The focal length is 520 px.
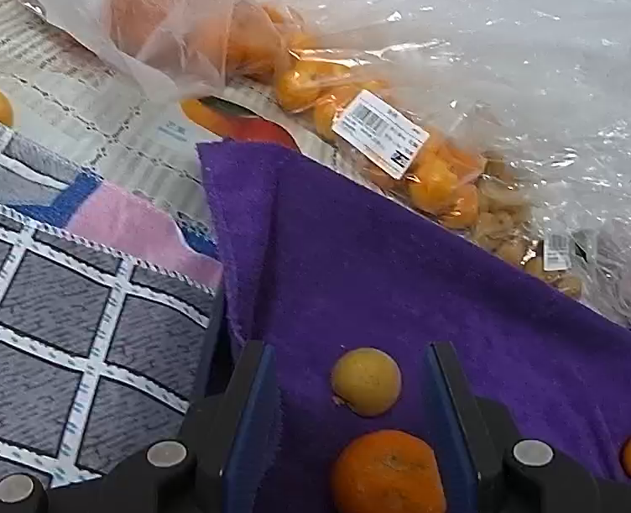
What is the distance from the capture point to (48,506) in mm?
70

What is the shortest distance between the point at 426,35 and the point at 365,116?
71 millimetres

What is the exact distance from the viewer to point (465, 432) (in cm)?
8.5

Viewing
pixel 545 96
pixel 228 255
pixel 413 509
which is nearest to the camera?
pixel 413 509

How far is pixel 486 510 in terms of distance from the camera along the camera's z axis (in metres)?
0.071

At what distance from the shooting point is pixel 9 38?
0.238m

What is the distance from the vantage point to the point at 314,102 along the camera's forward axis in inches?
13.21

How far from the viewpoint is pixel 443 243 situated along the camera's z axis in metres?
0.271

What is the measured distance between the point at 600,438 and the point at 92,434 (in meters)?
0.283

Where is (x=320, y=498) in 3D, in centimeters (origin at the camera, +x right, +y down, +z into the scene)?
(0.1, 8.7, 17.1)

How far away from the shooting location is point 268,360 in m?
0.111

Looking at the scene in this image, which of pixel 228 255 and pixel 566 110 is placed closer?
pixel 228 255

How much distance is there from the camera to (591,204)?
0.341m

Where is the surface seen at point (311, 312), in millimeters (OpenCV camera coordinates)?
(-2, 25, 230)

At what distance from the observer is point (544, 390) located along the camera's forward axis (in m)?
0.280

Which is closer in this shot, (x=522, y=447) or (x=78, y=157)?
(x=522, y=447)

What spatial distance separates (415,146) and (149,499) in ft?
0.965

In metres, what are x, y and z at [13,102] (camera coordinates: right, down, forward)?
(-0.148, -0.072, 0.212)

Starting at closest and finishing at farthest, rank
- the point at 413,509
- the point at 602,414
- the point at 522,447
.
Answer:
1. the point at 522,447
2. the point at 413,509
3. the point at 602,414

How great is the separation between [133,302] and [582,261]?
313mm

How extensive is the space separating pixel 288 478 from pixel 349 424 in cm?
3.9

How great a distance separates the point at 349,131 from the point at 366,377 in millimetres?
188

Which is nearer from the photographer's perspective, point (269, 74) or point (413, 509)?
point (413, 509)
